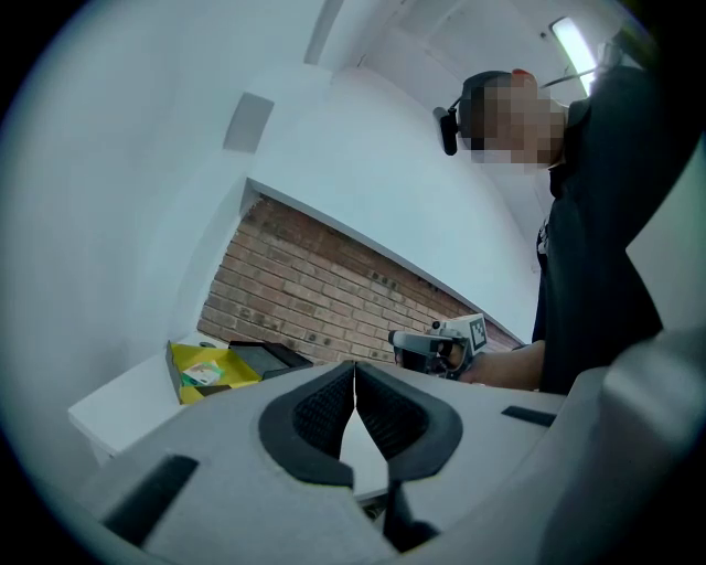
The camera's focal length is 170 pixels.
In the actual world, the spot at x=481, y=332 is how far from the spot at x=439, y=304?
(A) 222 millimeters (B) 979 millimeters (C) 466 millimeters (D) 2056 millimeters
(B) 979 millimeters

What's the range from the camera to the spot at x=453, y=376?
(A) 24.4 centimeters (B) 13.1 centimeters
(A) 24.4 centimeters

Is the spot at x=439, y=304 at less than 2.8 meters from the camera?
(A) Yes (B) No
(A) Yes

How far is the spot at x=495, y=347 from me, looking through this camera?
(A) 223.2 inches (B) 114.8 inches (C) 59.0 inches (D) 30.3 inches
(C) 59.0 inches

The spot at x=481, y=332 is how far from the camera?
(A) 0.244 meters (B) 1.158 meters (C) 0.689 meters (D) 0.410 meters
(A) 0.244 meters

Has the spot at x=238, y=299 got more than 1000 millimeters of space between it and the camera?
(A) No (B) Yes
(A) No

